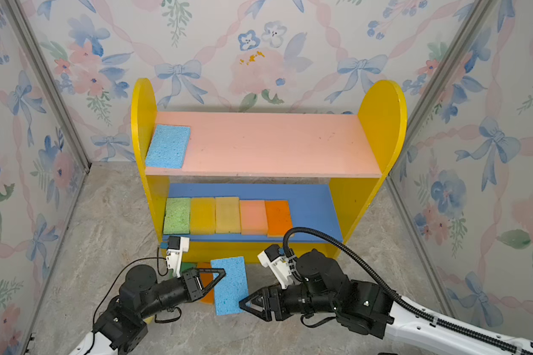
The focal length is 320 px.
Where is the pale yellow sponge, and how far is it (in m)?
(227, 209), 0.892 m
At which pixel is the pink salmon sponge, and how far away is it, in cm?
(253, 222), 85.9 cm
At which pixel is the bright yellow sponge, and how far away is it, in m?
(203, 220), 0.873 m
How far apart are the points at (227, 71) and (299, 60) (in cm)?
22.0
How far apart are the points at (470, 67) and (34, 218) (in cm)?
130.7
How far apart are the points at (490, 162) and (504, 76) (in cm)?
21.4
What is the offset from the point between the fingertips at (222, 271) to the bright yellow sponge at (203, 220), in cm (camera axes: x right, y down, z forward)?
-5.2, -10.7, 14.9
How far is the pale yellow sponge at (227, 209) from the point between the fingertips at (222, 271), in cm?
21.7
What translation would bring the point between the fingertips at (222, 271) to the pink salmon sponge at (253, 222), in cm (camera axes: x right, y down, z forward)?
8.5, -10.2, 13.5
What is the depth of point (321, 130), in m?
0.741
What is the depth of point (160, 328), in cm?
84.9
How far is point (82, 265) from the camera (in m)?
0.963
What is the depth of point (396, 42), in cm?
91.7
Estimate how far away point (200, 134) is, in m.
0.717
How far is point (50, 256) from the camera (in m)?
1.028
